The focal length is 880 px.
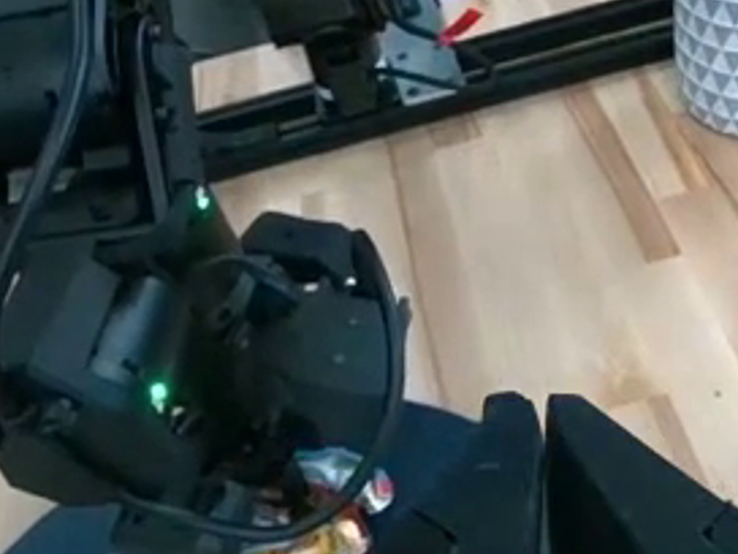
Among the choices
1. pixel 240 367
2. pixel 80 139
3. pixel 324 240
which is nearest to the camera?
pixel 80 139

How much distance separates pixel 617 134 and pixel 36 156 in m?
0.444

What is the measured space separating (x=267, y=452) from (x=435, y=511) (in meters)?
0.301

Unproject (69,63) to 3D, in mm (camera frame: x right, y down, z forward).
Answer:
(-89, -64, 278)

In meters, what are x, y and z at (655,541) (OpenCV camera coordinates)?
(0.023, 0.021, 0.067)

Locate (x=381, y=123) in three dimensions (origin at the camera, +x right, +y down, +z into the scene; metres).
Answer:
(0.011, -0.120, 0.698)

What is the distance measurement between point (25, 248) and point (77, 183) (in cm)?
3.0

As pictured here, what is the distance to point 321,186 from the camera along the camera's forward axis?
0.678 m

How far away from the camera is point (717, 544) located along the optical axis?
6.6cm

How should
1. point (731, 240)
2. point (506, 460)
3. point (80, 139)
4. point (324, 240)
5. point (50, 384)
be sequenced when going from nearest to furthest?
1. point (506, 460)
2. point (50, 384)
3. point (80, 139)
4. point (324, 240)
5. point (731, 240)

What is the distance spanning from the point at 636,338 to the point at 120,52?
0.331 metres

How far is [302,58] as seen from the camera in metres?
0.803

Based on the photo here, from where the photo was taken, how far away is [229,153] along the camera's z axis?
0.712m

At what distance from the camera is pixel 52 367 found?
10.43 inches

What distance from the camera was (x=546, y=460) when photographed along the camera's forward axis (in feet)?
0.288

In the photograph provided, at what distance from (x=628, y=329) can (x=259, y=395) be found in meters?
0.242

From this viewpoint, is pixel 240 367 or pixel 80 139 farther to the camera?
pixel 240 367

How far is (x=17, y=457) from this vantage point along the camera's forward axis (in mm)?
292

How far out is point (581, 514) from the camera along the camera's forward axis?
0.271 ft

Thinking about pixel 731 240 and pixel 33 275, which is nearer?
pixel 33 275

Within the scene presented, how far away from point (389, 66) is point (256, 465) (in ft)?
1.345

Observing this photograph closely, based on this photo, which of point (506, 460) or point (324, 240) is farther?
point (324, 240)

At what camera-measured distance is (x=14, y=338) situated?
26.8 centimetres
